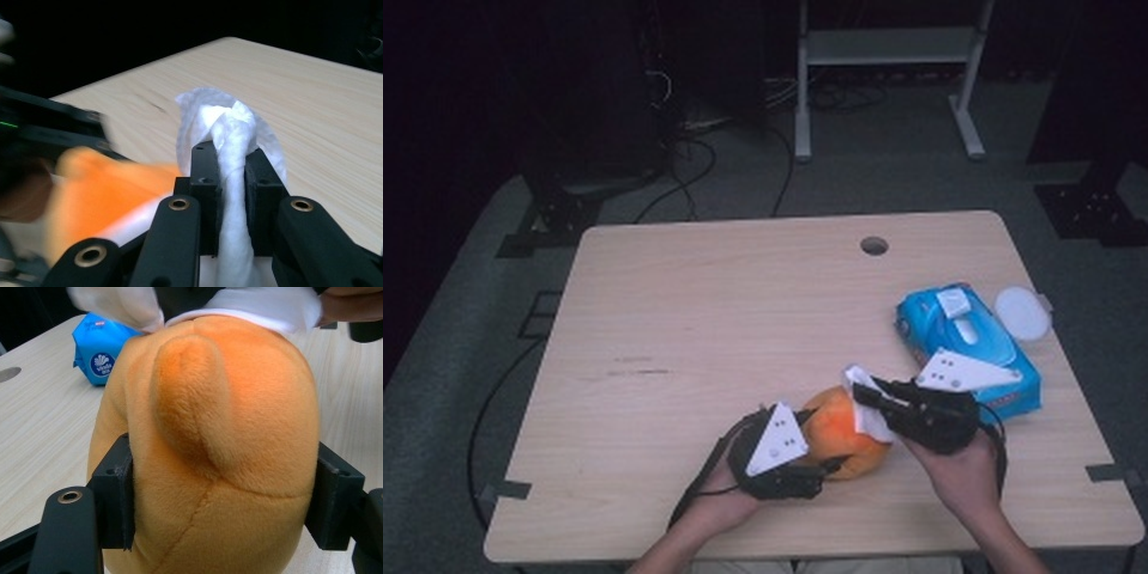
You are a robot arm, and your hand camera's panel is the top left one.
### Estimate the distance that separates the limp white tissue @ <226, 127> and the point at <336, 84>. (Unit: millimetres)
401mm

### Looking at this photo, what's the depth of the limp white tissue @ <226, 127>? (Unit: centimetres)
10.4cm

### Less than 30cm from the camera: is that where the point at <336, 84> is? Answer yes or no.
no

